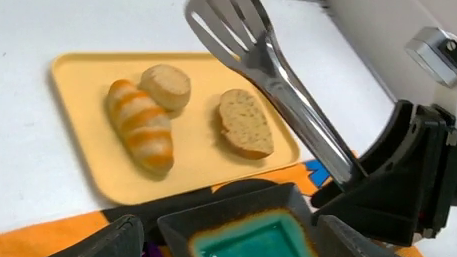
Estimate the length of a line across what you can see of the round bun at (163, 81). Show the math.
Actual size ≈ 6.3 cm
Edges: (149, 69), (187, 102)
Size in the image = √((187 - 149)² + (102 - 69)²) = 50 px
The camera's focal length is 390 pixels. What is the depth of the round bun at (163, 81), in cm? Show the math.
Distance = focal length × actual size / size in the image = 390 × 6.3 / 50 = 49.1 cm
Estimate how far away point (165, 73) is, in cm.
49.8
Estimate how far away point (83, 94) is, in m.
0.466
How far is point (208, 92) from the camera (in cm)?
57.0
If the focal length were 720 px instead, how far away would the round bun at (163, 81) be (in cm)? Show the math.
Distance = focal length × actual size / size in the image = 720 × 6.3 / 50 = 90.7 cm
